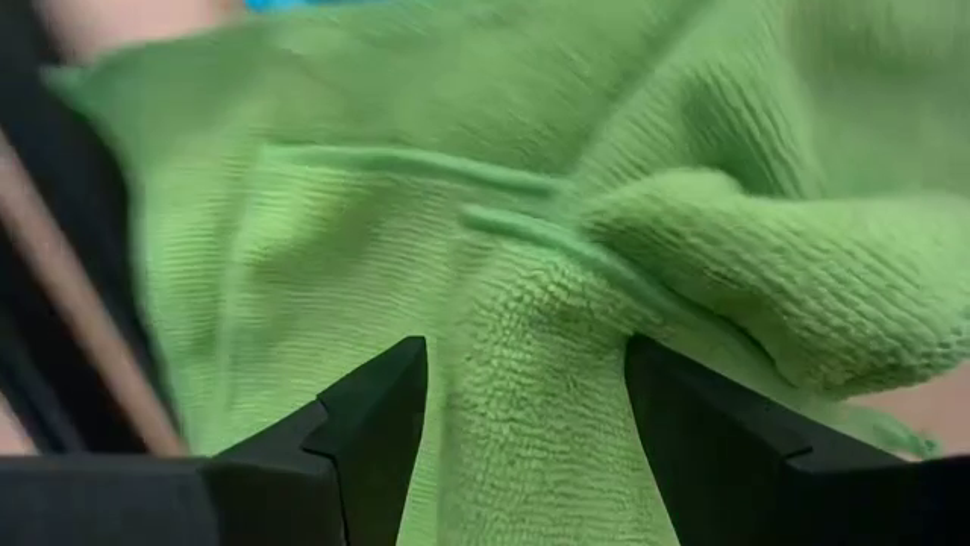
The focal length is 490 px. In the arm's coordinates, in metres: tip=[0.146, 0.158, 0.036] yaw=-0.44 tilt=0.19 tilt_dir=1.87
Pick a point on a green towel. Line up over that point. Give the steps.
Green towel: at (520, 179)
Spot straight below the gripper: (533, 362)
Error right in the picture ≈ -0.004 m
Error up in the picture ≈ 0.040 m
Picture right, in the arm's axes = (cos(yaw), sin(yaw)) = (cos(-0.44), sin(-0.44)) = (0.905, -0.426)
Picture up, in the arm's axes = (-sin(yaw), cos(yaw)) = (0.426, 0.905)
Move = error right × picture right + error up × picture up = -0.004 × (0.905, -0.426) + 0.040 × (0.426, 0.905) = (0.013, 0.038) m
Target = tip + move = (0.146, 0.158) + (0.013, 0.038) = (0.159, 0.196) m
Distance to move = √(0.013² + 0.038²) = 0.040 m
Lined up to begin with (within 0.02 m)? 0.040 ≥ 0.02, so no
